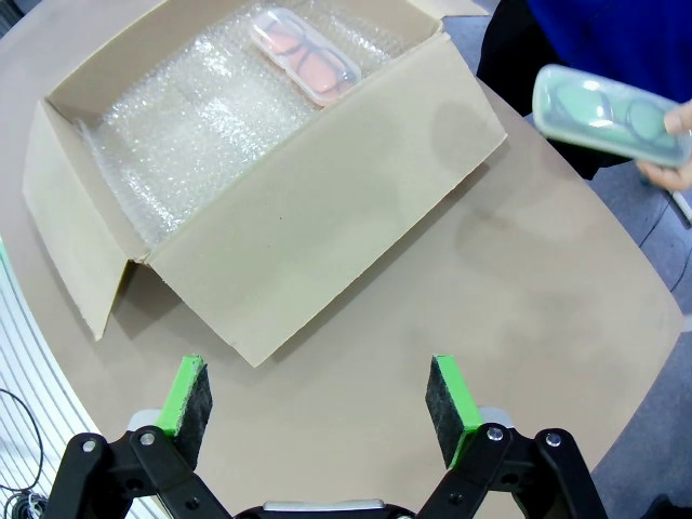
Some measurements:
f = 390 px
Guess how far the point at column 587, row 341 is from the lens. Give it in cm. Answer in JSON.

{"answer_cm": 36.0}

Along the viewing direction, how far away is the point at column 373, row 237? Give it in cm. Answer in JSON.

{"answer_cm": 33.3}

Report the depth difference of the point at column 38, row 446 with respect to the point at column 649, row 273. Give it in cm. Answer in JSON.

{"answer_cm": 8.1}

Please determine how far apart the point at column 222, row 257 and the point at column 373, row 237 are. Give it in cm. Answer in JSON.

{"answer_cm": 12.7}

